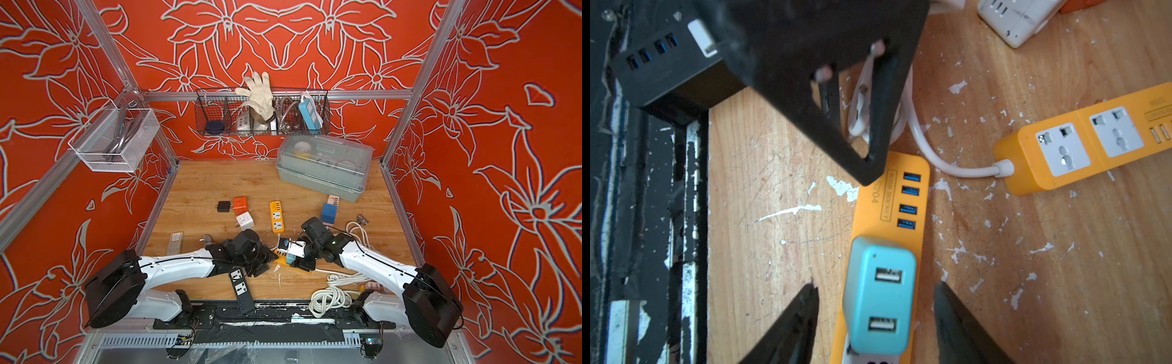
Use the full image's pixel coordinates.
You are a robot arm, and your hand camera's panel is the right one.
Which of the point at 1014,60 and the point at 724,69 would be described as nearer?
the point at 724,69

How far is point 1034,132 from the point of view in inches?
6.22

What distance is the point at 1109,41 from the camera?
0.713 feet

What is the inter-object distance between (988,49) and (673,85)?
0.908 ft

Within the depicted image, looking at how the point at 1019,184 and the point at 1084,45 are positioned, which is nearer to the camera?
the point at 1019,184

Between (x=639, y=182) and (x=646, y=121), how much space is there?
51 millimetres

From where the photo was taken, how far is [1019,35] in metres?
0.192

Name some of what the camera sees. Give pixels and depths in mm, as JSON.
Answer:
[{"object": "orange socket strip", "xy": [891, 195], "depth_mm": 145}, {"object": "teal plug", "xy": [879, 296], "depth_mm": 86}]

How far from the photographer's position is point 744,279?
0.154m

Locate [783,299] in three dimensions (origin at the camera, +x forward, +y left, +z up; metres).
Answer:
(0.153, 0.069, -0.085)

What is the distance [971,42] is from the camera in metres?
0.208

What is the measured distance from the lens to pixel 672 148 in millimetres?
172

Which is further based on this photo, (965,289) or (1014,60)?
(1014,60)

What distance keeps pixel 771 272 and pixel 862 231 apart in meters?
0.080

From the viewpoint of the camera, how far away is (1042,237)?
174mm

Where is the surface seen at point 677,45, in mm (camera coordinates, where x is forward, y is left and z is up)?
(157, 153, 95)

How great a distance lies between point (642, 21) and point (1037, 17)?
361mm

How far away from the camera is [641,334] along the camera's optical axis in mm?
146
